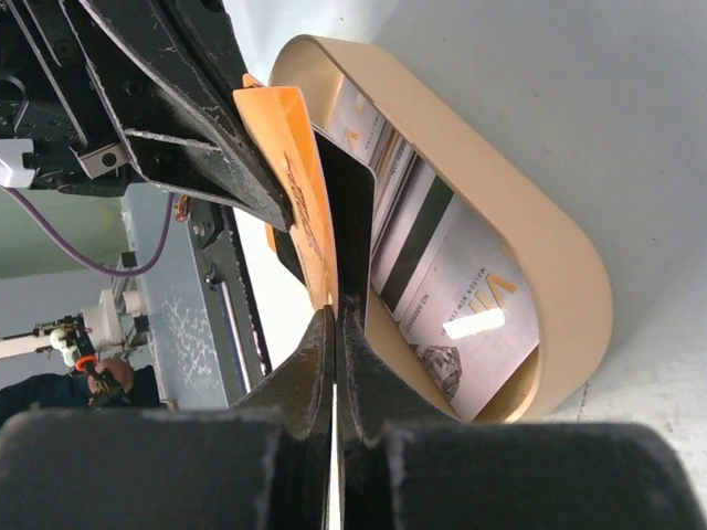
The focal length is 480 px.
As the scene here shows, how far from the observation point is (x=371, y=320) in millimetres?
227

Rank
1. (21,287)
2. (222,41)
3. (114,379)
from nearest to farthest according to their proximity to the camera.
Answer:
(222,41) → (114,379) → (21,287)

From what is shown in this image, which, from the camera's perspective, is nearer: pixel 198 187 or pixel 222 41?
pixel 222 41

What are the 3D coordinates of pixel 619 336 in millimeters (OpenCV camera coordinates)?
(84, 23, 152)

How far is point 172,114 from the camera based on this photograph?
0.583 feet

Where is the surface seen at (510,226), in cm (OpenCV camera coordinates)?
(4.4, -1.1, 13.3)

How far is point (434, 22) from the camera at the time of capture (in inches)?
7.73

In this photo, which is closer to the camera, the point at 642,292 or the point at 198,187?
the point at 642,292

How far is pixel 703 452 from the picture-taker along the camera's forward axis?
0.448ft

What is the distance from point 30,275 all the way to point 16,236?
324mm

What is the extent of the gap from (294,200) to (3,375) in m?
2.06

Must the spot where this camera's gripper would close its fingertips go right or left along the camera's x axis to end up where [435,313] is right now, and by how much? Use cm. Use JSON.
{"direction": "right", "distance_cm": 4.0}

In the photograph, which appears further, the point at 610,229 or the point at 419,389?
the point at 419,389

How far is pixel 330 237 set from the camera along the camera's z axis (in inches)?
5.46

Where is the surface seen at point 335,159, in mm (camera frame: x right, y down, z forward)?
(-6, -33, 149)

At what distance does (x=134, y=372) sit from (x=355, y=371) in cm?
118.0

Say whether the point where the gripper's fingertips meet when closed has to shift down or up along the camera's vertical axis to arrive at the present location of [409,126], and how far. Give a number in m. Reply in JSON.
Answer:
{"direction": "up", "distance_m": 0.064}

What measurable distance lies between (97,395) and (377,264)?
3.376 feet

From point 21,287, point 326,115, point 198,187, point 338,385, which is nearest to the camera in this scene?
point 338,385

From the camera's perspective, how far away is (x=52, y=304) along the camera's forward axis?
1.93 metres

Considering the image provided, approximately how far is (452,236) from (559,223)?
0.05 m

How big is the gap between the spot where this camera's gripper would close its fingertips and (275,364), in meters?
0.26

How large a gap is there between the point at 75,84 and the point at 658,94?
199 mm

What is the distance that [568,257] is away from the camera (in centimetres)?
13.7

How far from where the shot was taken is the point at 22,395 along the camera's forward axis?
43.37 inches

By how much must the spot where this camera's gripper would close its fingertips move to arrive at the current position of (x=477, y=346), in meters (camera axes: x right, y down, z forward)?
(0.053, 0.014, 0.033)

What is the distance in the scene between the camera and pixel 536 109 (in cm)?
16.4
